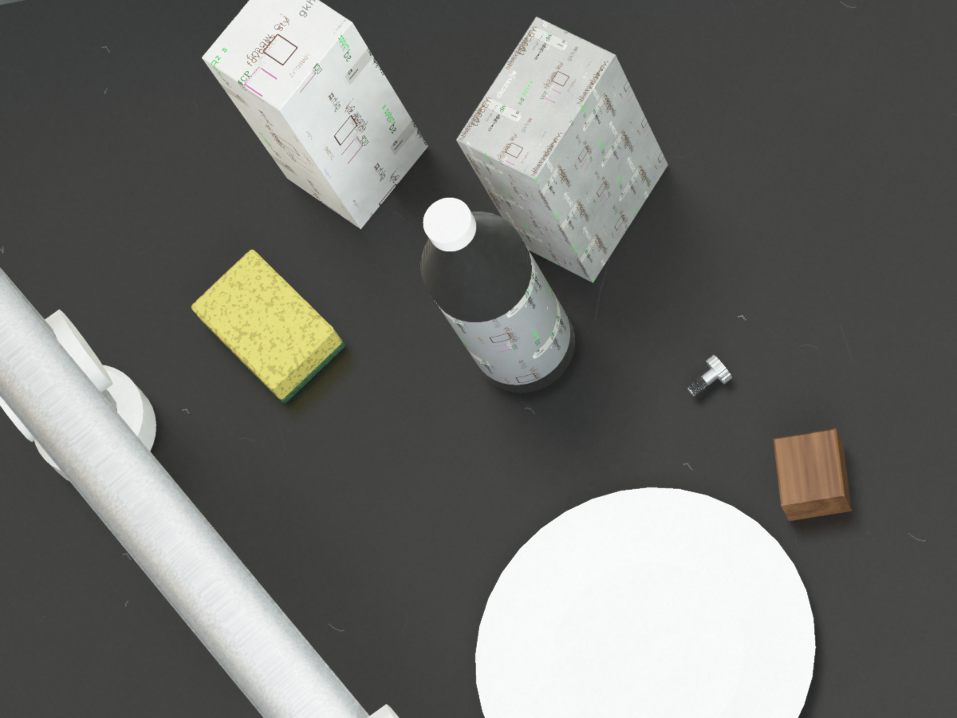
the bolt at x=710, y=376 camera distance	239 cm
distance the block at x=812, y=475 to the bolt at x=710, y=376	11 cm
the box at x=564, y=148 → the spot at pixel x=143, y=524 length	40 cm
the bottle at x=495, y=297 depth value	229 cm
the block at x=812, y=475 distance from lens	232 cm
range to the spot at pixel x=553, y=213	234 cm
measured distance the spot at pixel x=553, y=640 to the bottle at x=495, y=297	23 cm
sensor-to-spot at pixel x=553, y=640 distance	235 cm
